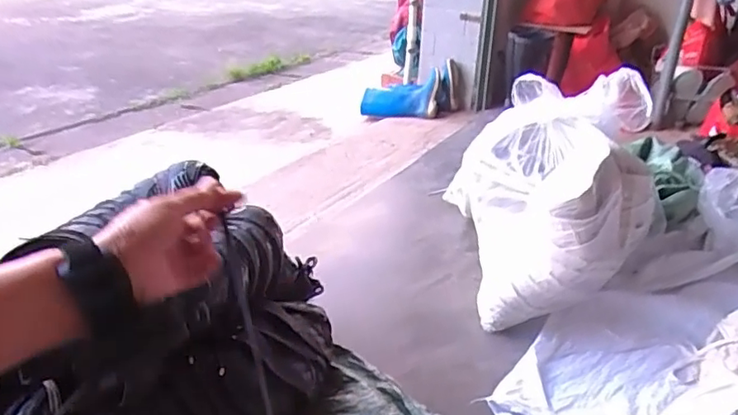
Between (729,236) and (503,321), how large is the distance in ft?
2.490

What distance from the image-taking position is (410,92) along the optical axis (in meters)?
2.456

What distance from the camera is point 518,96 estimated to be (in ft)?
4.506

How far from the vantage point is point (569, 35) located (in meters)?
2.433

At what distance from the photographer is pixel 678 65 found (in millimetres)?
2480

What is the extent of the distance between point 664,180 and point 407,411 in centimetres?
111.5

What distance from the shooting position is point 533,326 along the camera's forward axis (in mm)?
1236

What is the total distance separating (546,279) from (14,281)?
1.012 metres

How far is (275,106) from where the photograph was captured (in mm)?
2517

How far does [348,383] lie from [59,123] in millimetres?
2168

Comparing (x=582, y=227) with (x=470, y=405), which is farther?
(x=582, y=227)

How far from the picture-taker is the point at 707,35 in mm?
2363

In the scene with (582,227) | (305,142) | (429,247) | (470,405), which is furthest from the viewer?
(305,142)

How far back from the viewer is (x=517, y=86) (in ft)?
4.414

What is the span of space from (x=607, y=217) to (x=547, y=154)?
0.192 meters

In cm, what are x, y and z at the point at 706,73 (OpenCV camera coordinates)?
(136.7, -54.1, 239.0)

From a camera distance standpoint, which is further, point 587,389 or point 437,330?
point 437,330

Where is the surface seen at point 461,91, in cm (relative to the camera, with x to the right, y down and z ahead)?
(39.7, -50.0, 254.3)

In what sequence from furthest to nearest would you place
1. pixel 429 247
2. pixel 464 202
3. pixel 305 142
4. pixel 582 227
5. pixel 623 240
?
1. pixel 305 142
2. pixel 464 202
3. pixel 429 247
4. pixel 623 240
5. pixel 582 227

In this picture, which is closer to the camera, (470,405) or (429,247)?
(470,405)

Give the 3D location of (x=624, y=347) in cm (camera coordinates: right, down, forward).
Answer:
(52.5, 28.7, 121.0)

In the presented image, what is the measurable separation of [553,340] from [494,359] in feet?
0.441

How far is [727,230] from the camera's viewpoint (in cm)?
155.6
